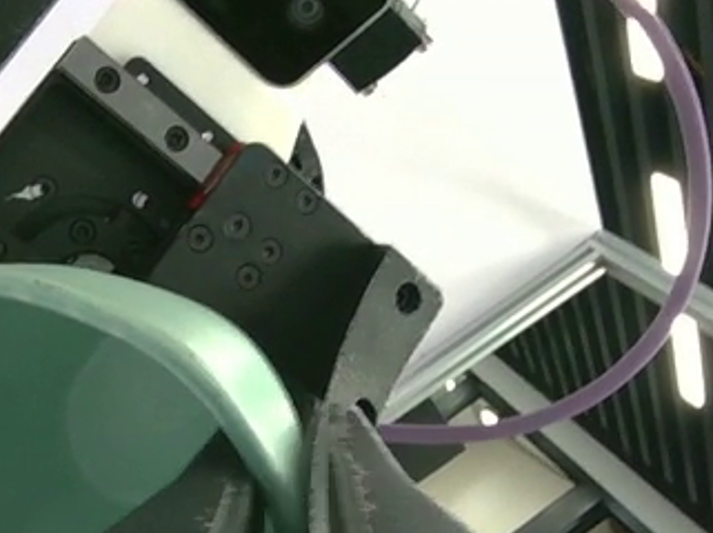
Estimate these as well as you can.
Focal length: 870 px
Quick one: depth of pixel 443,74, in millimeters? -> 829
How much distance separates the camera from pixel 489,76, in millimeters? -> 859
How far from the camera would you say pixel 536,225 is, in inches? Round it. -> 39
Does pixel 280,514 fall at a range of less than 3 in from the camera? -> No.
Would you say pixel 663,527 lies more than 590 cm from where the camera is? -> No.
